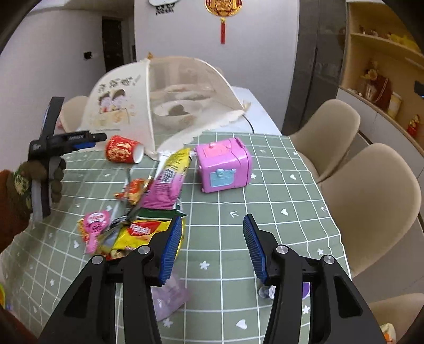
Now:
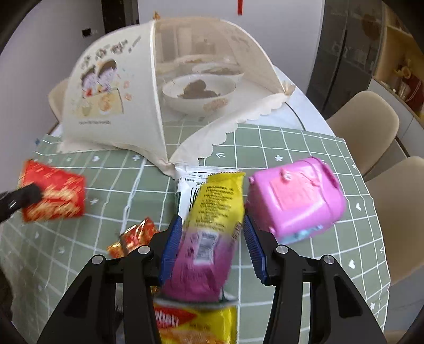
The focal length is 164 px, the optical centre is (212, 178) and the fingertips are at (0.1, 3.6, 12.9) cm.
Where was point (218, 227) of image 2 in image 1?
[174, 167]
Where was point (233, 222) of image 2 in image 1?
[182, 166]
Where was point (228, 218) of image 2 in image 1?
[179, 164]
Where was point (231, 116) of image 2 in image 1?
[198, 126]
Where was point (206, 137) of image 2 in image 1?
[180, 139]
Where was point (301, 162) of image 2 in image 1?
[225, 140]
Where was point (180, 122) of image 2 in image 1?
[166, 132]
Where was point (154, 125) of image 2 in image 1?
[148, 131]
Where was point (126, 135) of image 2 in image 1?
[130, 137]
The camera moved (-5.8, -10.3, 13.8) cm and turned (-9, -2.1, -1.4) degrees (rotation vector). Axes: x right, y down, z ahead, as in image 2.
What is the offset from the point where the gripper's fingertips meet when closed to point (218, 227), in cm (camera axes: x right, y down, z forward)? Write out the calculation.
In image 1: (174, 167)
Lens distortion: small
Without the rotation = (174, 167) rotated by (9, 2.1, 1.4) degrees = (180, 140)
Disparity in y = 140 - 227 = -87 px
Pixels from centre = 140 - 178 = -38 px
Depth = (focal length · move down - pixels from centre · move ahead) / disparity = (164 · (-10.3) - (-38) · 13.8) / (-87) = (-1689.2 - (-524.4)) / (-87) = -1164.8 / (-87) = 13.4 cm
Right of the camera ≈ 0.5 cm
Down from the camera ≈ 4.2 cm
From the fingertips = (right, down, depth) - fingertips = (0.5, 4.2, 13.4) - (0.1, 3.6, 12.9) = (0.4, 0.6, 0.5) cm
Is that point where the fingertips would close? yes
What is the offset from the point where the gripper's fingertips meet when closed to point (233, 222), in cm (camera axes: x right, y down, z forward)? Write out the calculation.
In image 1: (182, 166)
Lens distortion: small
Without the rotation = (182, 166) rotated by (9, 2.1, 1.4) degrees = (188, 139)
Disparity in y = 139 - 222 = -83 px
Pixels from centre = 139 - 178 = -39 px
Depth = (focal length · move down - pixels from centre · move ahead) / disparity = (164 · (-10.3) - (-39) · 13.8) / (-83) = (-1689.2 - (-538.2)) / (-83) = -1151 / (-83) = 13.9 cm
Right of the camera ≈ 1.8 cm
Down from the camera ≈ 3.9 cm
From the fingertips = (right, down, depth) - fingertips = (1.8, 3.9, 13.9) - (0.1, 3.6, 12.9) = (1.7, 0.3, 1.0) cm
Is that point where the fingertips would close? maybe
